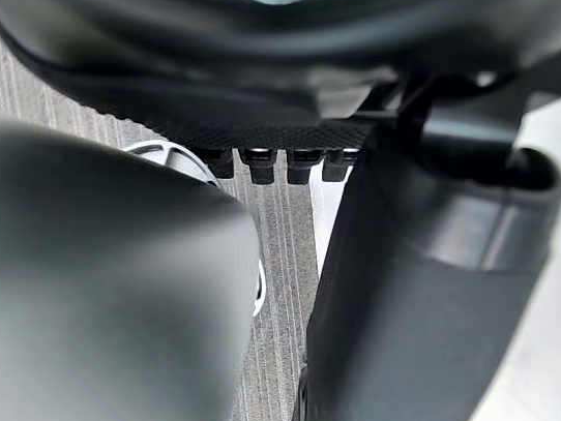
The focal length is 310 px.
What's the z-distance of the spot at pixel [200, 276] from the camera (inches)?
about 3.3 in

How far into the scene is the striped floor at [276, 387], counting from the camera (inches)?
about 24.0 in

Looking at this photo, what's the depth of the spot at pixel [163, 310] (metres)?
about 0.070 m

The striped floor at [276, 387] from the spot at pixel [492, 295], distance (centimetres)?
about 66.4 cm

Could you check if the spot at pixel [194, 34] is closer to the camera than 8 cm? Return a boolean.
true

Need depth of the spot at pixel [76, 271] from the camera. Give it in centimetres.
about 5.9 cm

